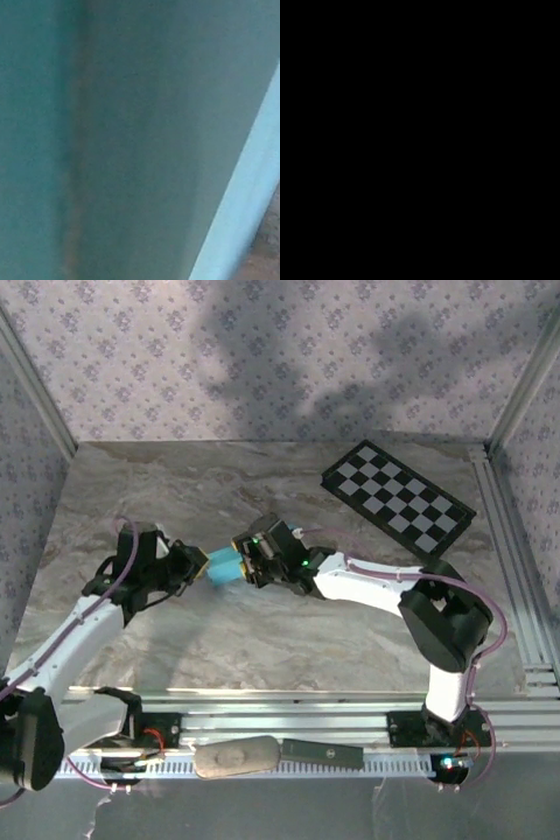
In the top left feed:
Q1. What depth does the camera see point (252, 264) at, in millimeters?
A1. about 212 millimeters

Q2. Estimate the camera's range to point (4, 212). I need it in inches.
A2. about 2.3 inches

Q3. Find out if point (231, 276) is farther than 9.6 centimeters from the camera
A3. yes

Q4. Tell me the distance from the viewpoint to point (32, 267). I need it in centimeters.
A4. about 6.2 centimeters

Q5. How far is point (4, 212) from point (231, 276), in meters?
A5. about 0.174 meters

